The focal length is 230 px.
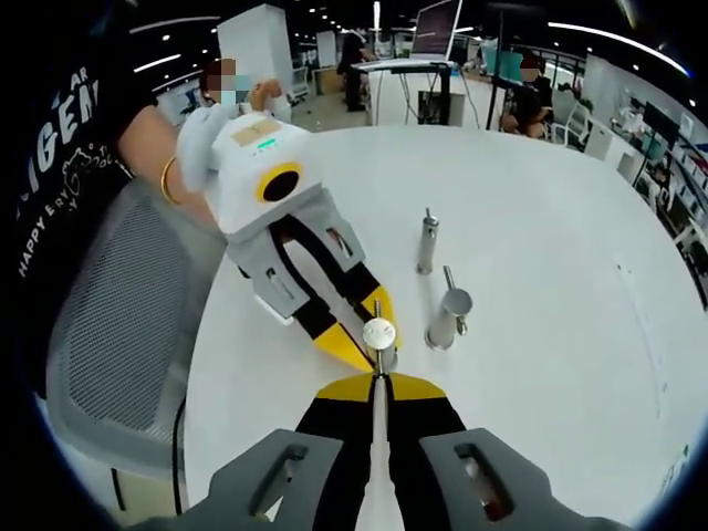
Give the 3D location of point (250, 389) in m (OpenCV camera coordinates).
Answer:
(-0.103, 0.105, 0.167)

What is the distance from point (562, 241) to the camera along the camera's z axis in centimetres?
24.5

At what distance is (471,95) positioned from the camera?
1.447m

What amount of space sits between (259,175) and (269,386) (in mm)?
166

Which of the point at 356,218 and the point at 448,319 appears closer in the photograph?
the point at 448,319

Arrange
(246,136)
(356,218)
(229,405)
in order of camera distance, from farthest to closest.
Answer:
(356,218)
(229,405)
(246,136)

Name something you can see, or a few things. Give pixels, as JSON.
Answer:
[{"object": "grey mesh chair", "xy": [123, 321]}]

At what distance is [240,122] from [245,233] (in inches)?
2.65

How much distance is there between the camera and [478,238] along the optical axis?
0.255 m

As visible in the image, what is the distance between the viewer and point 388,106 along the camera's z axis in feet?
5.452

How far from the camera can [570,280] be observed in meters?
0.207

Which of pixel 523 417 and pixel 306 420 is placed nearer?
pixel 306 420

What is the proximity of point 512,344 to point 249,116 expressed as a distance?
261 millimetres

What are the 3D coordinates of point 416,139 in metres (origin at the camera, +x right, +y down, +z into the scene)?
(0.102, -0.277, 0.438)

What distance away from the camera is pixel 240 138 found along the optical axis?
8.9 cm

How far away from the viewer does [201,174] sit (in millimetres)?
94

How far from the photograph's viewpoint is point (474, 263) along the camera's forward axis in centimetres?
23.3

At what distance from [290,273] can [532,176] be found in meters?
0.462
